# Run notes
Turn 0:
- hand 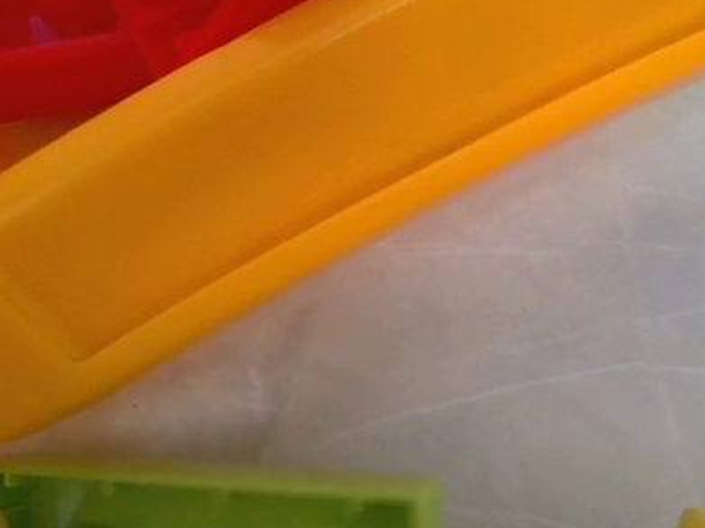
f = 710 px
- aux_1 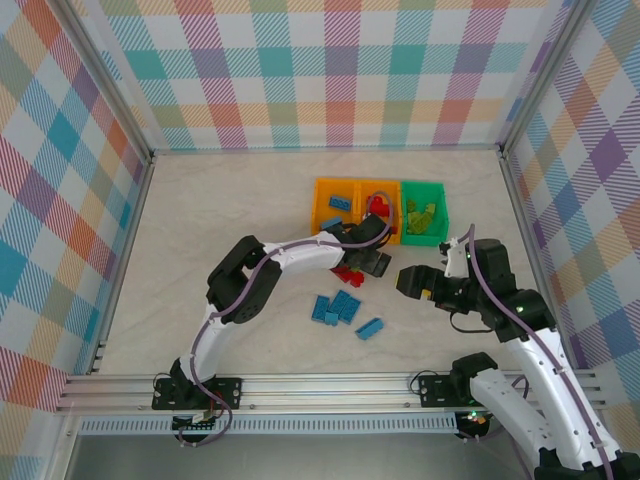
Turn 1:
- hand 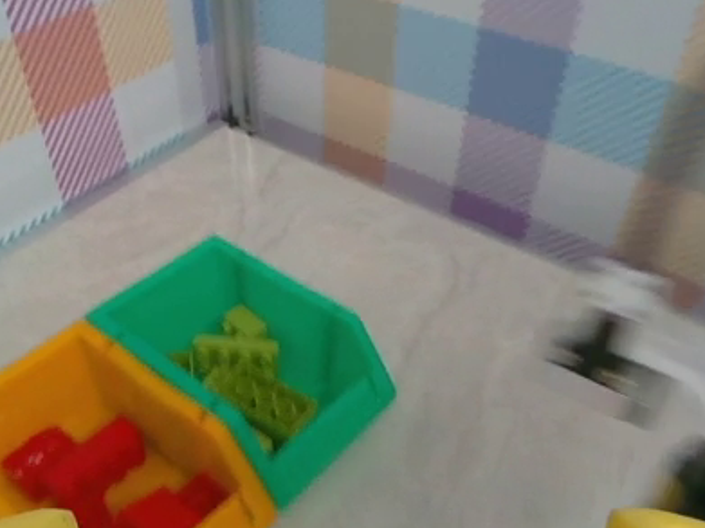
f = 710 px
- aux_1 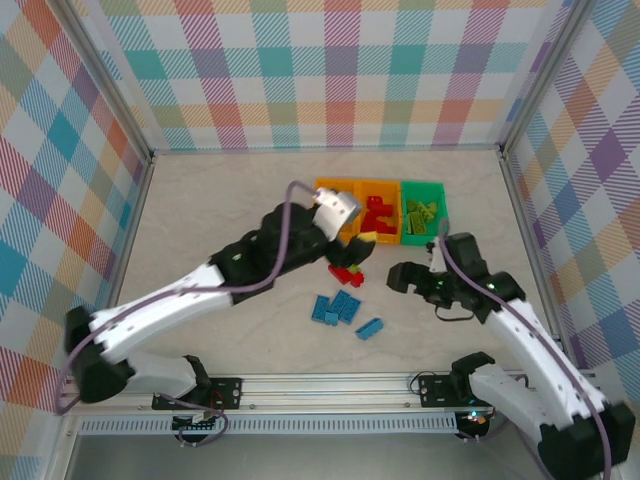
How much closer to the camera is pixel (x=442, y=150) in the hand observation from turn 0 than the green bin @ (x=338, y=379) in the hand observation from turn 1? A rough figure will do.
439 millimeters
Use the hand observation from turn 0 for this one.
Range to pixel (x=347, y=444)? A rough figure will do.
106 millimeters
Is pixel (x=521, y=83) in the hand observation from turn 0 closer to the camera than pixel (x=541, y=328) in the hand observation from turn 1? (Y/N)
Y
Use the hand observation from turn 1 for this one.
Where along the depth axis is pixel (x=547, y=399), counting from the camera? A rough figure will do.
532 millimeters
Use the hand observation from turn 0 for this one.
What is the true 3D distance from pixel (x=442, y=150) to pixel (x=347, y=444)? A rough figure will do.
52 millimeters
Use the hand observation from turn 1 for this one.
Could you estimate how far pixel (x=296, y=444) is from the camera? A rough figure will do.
436 millimeters
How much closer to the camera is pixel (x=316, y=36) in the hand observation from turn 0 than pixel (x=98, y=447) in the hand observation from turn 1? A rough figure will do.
381 millimeters
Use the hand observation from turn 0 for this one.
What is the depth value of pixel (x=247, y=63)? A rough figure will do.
63 millimeters
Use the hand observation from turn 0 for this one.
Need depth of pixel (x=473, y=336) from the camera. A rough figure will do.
107 millimeters
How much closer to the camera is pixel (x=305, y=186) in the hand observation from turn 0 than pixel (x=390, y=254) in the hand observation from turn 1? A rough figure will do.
585 millimeters
